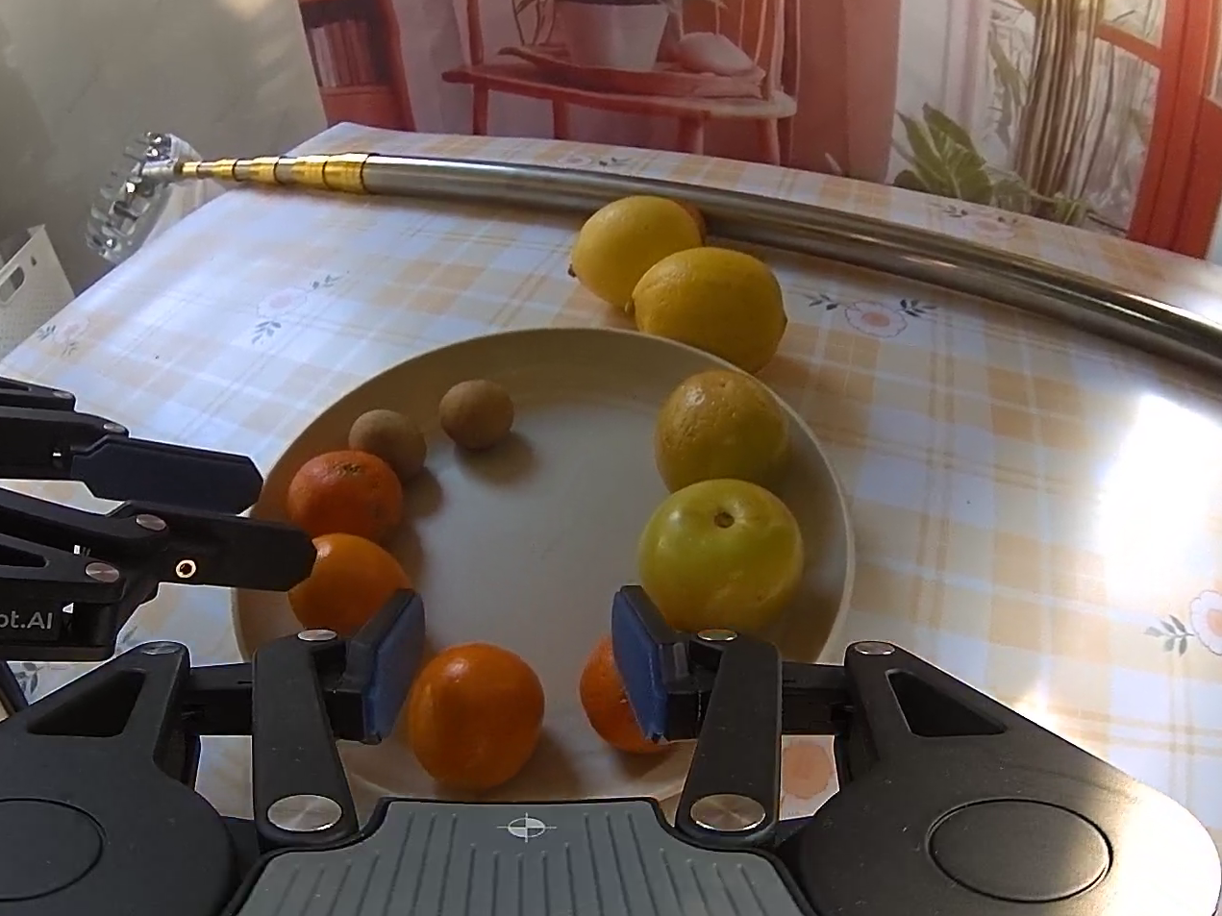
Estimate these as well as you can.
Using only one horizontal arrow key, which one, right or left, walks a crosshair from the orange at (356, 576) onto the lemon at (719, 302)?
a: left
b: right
b
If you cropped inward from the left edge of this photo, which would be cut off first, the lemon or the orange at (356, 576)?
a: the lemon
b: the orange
b
